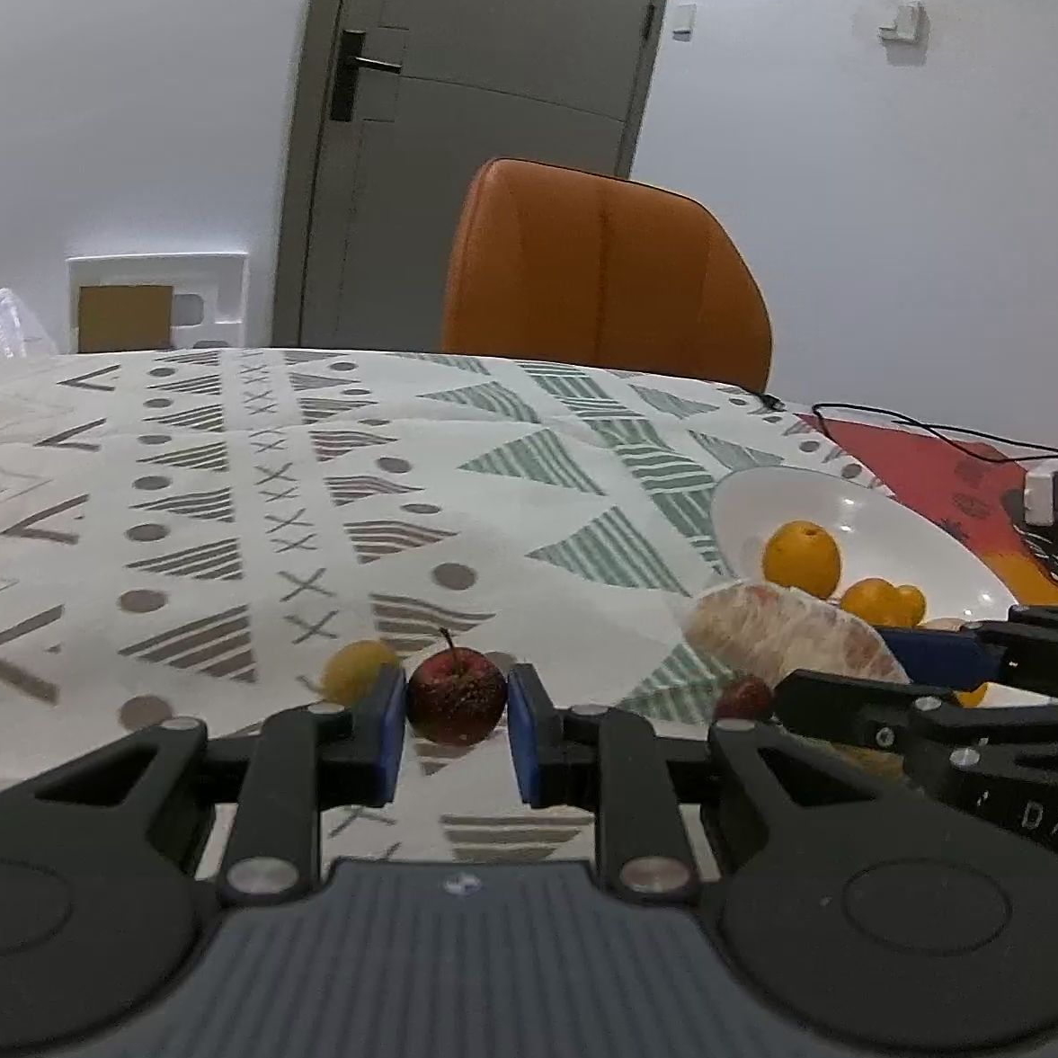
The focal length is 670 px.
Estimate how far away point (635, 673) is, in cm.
25.3
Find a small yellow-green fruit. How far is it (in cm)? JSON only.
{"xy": [349, 673], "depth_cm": 21.1}
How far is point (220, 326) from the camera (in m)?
1.553
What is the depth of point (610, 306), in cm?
81.5
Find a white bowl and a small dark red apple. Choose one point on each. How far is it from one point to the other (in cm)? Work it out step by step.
White bowl: pixel (883, 539), depth ≈ 34.3 cm
Small dark red apple: pixel (458, 689), depth ≈ 14.3 cm
Offset across the image ≈ 25.4 cm
Depth offset = 34.3 - 14.3 = 20.0 cm
Distance = sqrt(offset across the image^2 + depth offset^2) = sqrt(25.4^2 + 20.0^2) = 32.3 cm
